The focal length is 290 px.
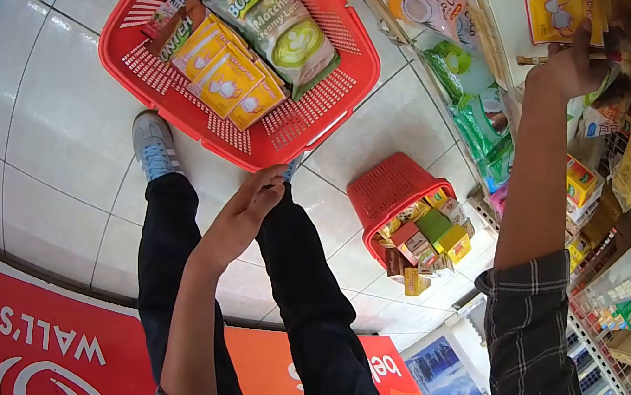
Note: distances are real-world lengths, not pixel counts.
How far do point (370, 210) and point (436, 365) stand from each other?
232.9 cm

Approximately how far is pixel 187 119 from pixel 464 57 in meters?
0.504

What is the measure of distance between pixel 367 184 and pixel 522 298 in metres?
0.623

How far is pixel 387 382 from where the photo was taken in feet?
4.222

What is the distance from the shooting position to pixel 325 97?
1.623 feet

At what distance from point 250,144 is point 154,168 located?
22.7cm

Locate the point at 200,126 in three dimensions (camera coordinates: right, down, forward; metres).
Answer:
(-0.179, -0.110, 0.405)

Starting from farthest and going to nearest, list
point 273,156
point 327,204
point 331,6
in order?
point 327,204 → point 273,156 → point 331,6

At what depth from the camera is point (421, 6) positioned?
0.348 metres

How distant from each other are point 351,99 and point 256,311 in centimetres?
93.4

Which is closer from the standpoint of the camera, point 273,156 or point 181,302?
point 181,302

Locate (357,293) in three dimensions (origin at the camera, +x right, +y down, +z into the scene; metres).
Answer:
(0.195, 0.464, 1.315)

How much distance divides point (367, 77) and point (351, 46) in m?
0.061

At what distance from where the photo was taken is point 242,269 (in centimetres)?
92.8

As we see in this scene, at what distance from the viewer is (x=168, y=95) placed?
1.242 ft

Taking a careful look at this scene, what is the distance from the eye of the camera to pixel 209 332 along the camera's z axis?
27.8cm

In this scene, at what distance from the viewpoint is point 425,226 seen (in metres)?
0.699

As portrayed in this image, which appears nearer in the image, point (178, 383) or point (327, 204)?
point (178, 383)

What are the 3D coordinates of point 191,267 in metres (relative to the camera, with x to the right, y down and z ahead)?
(-0.135, 0.070, 0.279)

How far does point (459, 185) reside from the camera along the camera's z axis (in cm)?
102.7

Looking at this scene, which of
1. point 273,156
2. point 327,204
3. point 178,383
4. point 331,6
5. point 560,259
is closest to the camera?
point 560,259

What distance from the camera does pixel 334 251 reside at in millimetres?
1026

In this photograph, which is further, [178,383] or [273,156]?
[273,156]
